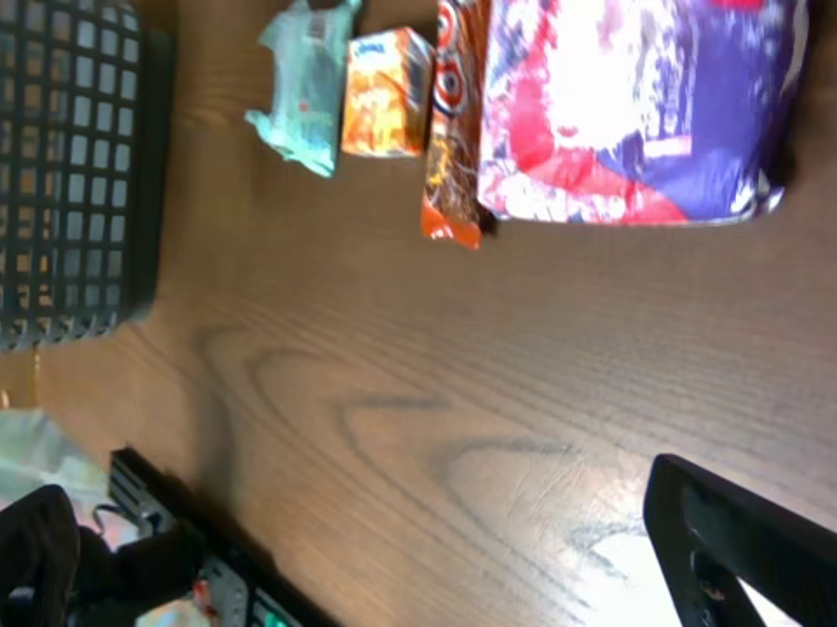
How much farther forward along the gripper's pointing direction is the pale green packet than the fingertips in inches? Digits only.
14.3
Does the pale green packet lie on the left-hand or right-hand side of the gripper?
left
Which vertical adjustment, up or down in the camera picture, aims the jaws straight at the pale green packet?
up
